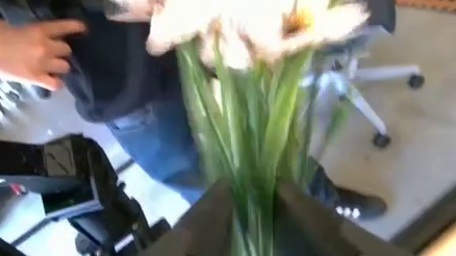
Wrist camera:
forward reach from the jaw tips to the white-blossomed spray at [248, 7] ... 1.2 cm.
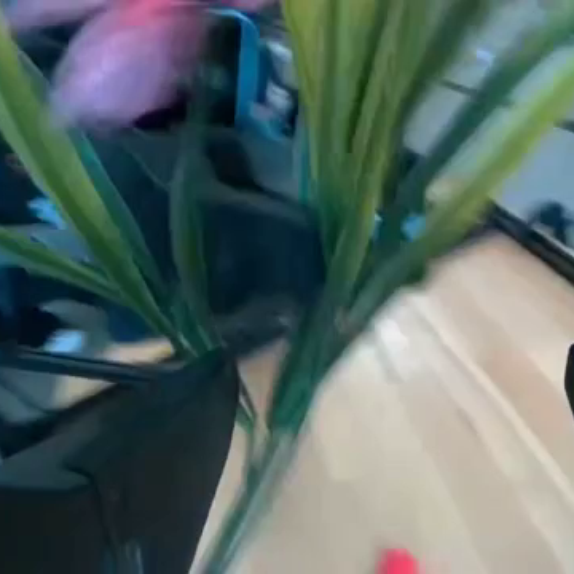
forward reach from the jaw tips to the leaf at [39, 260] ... 4.1 cm.
